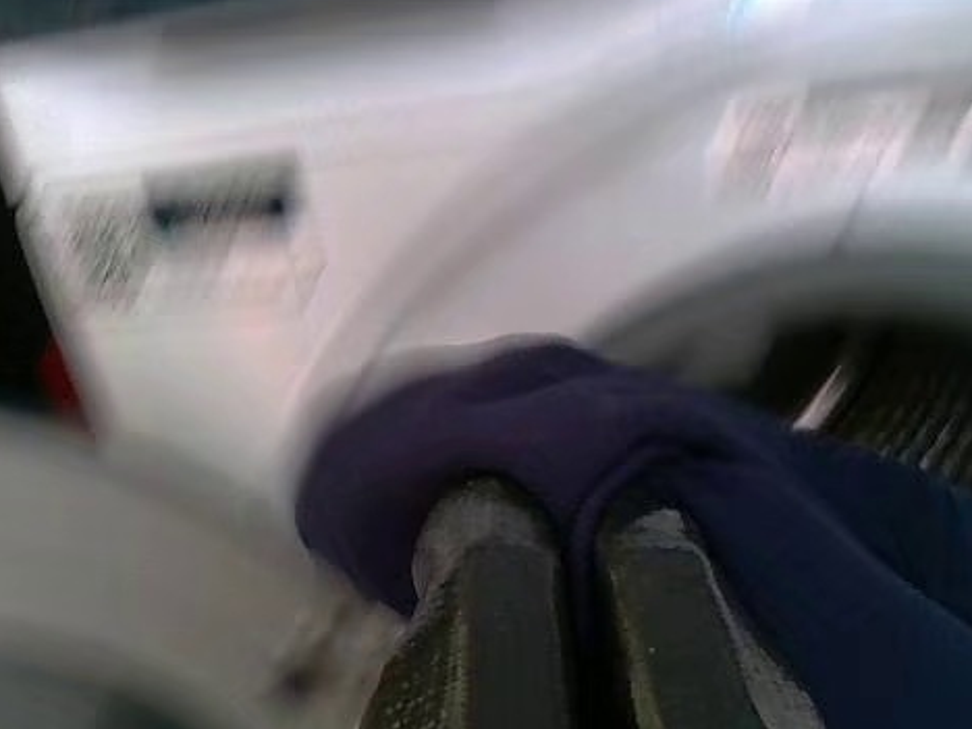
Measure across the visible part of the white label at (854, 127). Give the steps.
Actual span ≈ 3.6 cm
Opposite edges: (849, 80), (862, 189)
Span in the image = sqrt((862 - 849)^2 + (189 - 80)^2) = 110 px
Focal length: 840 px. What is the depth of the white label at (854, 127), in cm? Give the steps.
Depth = focal length * actual span / span in the image = 840 * 3.6 / 110 = 27.5 cm
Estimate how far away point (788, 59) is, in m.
0.259
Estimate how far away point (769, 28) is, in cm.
25.4
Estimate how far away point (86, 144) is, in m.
0.279
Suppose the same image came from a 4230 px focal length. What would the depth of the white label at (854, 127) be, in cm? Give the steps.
Depth = focal length * actual span / span in the image = 4230 * 3.6 / 110 = 138.4 cm
